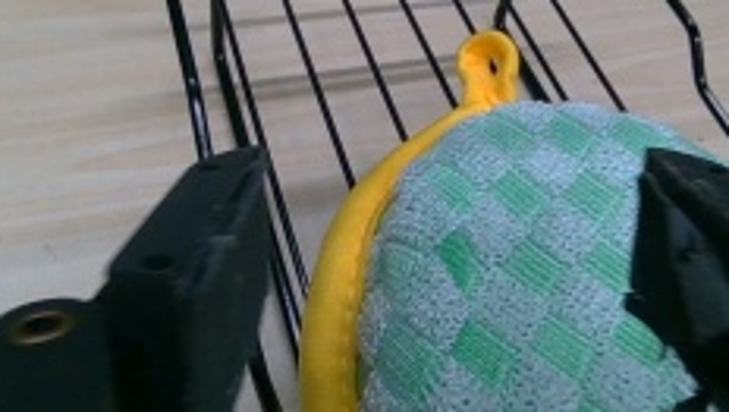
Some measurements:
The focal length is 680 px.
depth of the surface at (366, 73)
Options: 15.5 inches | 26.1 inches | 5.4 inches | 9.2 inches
9.2 inches
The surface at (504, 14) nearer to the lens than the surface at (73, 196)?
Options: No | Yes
No
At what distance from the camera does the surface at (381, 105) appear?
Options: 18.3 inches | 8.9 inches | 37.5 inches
8.9 inches
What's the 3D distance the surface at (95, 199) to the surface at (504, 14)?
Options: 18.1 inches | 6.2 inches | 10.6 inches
6.2 inches
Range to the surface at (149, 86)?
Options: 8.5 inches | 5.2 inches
8.5 inches
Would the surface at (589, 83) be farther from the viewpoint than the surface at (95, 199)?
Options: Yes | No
Yes
